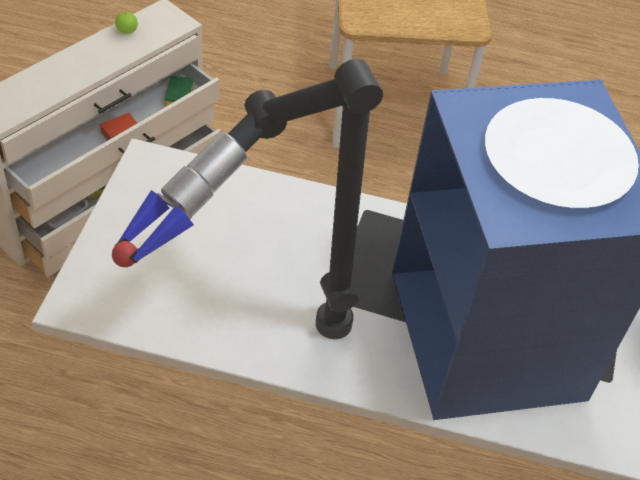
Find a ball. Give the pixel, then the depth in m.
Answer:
(123, 254), 1.489 m

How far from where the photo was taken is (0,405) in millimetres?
2486

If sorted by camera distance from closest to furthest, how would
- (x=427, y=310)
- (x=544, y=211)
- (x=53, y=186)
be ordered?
(x=544, y=211), (x=427, y=310), (x=53, y=186)

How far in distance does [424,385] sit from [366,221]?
0.398m

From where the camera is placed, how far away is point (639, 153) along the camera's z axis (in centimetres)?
153.9

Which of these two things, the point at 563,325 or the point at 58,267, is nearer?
the point at 563,325

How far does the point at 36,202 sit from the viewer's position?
2497mm

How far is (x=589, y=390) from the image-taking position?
177.1cm

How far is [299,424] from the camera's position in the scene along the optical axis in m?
2.518

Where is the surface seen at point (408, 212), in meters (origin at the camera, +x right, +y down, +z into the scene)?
(0.160, -0.050, 1.811)

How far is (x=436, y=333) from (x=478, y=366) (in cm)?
23.6

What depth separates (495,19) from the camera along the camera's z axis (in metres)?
3.655

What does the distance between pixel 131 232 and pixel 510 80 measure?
2200 millimetres

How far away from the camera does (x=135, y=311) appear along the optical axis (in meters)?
1.852

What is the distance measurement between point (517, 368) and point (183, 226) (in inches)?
23.85

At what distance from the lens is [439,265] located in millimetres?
1668

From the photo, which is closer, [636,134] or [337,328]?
[337,328]

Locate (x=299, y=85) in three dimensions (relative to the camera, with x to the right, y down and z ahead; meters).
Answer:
(-0.068, -0.516, 3.339)
